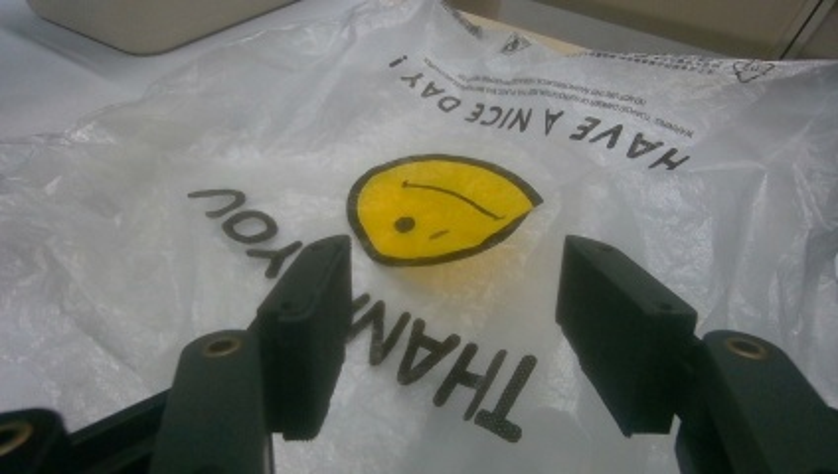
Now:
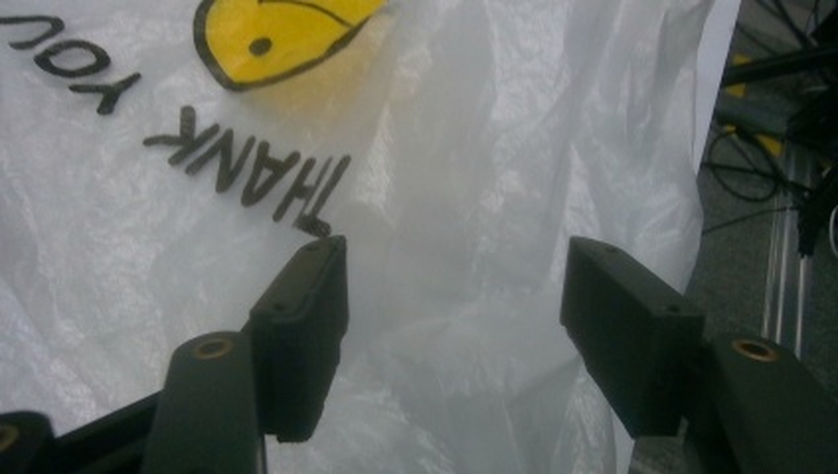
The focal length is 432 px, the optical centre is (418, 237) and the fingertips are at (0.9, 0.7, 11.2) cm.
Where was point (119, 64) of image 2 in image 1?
[284, 232]
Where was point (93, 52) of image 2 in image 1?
[265, 221]
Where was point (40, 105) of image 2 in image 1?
[223, 267]
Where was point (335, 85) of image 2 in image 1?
[493, 275]
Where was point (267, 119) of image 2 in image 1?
[422, 297]
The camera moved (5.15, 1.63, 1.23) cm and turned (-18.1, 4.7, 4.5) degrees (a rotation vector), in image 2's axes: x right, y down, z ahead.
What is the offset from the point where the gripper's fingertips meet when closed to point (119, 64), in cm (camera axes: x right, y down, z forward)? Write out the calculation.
In image 1: (284, 232)
Lens distortion: small
Without the rotation = (284, 232) rotated by (18.1, -4.7, -4.5) degrees = (230, 101)
Disparity in x = 230 - 119 = 111 px
Pixels from centre = 230 - 418 = -188 px
Depth = (focal length · move right - pixels from centre · move ahead) / disparity = (432 · 5.15 - (-188) · 1.23) / 111 = (2224.8 - (-231.24)) / 111 = 2456.04 / 111 = 22.1 cm
Right of the camera ≈ -15.5 cm
Down from the camera ≈ -9.0 cm
Offset = (right, down, depth) - fingertips = (-15.5, -9.0, 22.1) - (0.9, 0.7, 11.2) = (-16.4, -9.7, 10.9) cm
If I closed now, would that point be between the fingertips? no
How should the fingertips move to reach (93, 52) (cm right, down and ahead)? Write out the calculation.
In image 1: (265, 221)
Lens distortion: small
Without the rotation = (265, 221) rotated by (18.1, -4.7, -4.5) degrees = (206, 90)
Disparity in x = 206 - 93 = 113 px
Pixels from centre = 206 - 418 = -212 px
Depth = (focal length · move right - pixels from centre · move ahead) / disparity = (432 · 5.15 - (-212) · 1.23) / 113 = (2224.8 - (-260.76)) / 113 = 2485.56 / 113 = 22.0 cm
Right of the camera ≈ -16.8 cm
Down from the camera ≈ -9.5 cm
Offset = (right, down, depth) - fingertips = (-16.8, -9.5, 22.0) - (0.9, 0.7, 11.2) = (-17.7, -10.2, 10.8) cm
If I closed now, would that point be between the fingertips? no
